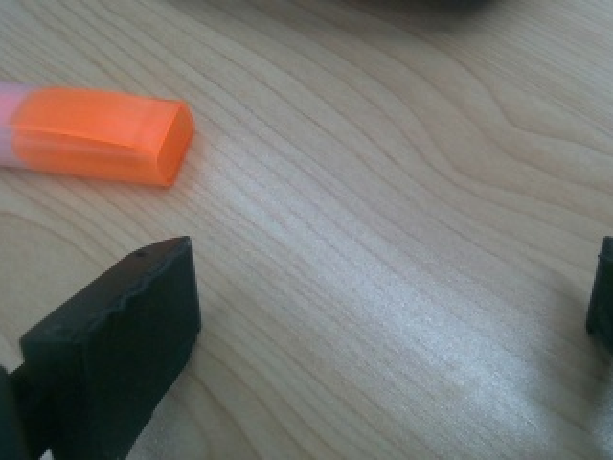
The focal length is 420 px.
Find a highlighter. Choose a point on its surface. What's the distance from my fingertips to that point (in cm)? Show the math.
Where the fingertips would meet: pixel (388, 253), depth ≈ 11.2 cm
Highlighter: pixel (94, 135), depth ≈ 10.6 cm
Forward = object depth − fingertip depth = 10.6 − 11.2 = -0.6 cm
Right of the fingertips ≈ -7.6 cm
Down from the fingertips ≈ -3.1 cm
Total distance = √(forward² + right² + down²) = √((-0.6)² + (-7.6)² + (-3.1)²) = 8.2 cm
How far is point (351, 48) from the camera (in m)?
0.140
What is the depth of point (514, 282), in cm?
10.2
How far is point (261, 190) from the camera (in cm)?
11.4
